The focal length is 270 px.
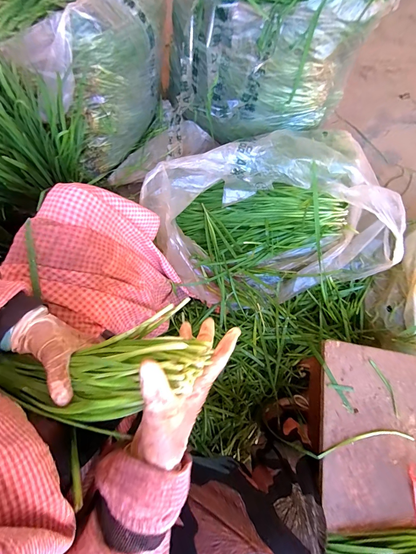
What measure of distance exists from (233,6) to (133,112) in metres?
0.341

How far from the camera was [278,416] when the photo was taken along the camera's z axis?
2.062ft

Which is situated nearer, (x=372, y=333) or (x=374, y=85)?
(x=372, y=333)

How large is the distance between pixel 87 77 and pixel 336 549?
37.66 inches

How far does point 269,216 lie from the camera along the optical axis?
679mm

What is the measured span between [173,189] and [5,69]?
0.410 m

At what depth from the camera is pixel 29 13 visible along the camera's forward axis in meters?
0.477

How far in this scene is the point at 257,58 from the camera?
611mm

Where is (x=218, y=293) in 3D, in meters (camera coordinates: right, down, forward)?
(0.028, 0.043, 0.733)

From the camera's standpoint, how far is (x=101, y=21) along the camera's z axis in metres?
0.505

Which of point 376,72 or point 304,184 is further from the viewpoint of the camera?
point 376,72

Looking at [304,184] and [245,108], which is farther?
[245,108]

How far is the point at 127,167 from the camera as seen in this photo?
2.652 ft

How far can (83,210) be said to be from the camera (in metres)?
0.419

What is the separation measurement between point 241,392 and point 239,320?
6.86 inches

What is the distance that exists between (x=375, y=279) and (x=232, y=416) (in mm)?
487

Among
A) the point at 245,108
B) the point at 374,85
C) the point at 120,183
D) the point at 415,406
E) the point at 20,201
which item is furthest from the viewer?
the point at 374,85

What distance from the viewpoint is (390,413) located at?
459 millimetres

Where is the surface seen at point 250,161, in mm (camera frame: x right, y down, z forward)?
(99, -274, 608)

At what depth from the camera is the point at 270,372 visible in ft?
2.186

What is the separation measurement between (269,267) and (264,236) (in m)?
0.082

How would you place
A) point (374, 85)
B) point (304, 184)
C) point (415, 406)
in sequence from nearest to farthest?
point (415, 406)
point (304, 184)
point (374, 85)

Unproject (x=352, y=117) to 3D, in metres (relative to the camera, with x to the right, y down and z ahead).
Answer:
(0.565, -0.628, 1.013)
